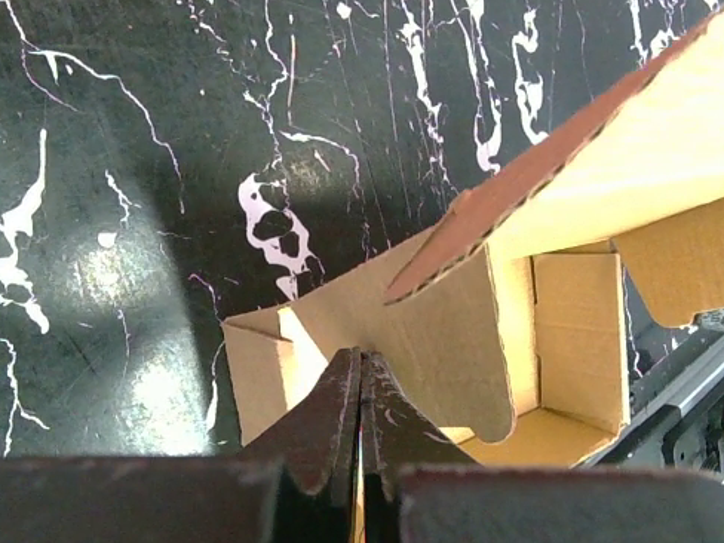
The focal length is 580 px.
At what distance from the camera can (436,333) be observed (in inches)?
5.40

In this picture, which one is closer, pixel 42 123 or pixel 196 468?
pixel 196 468

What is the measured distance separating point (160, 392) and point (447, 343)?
120 millimetres

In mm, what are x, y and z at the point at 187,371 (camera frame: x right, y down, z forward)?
(-64, 37, 213)

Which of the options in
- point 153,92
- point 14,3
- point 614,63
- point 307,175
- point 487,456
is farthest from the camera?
point 614,63

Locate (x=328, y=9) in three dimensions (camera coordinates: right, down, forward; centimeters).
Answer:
(-1.4, -10.9, 24.3)

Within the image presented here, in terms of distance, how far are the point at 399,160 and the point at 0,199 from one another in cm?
15.8

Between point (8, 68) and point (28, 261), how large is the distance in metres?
0.059

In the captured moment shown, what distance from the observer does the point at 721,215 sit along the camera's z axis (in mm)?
213

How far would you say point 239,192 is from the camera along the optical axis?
8.76 inches

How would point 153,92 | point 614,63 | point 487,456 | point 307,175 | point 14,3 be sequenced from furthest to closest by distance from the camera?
point 614,63 → point 487,456 → point 307,175 → point 153,92 → point 14,3

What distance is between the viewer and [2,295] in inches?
7.05

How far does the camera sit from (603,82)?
0.352m

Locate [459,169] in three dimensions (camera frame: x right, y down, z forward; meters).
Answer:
(0.048, -0.050, 0.287)

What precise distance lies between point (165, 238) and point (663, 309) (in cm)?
20.1

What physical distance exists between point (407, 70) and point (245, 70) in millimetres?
80

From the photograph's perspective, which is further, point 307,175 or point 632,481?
point 307,175

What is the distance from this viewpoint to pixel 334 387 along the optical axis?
11.3 centimetres

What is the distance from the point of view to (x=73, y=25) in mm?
189

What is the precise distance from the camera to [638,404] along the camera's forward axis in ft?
1.310

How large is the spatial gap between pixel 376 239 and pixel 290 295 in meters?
0.049

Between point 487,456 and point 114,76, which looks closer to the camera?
point 114,76

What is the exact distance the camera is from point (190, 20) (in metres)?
0.210
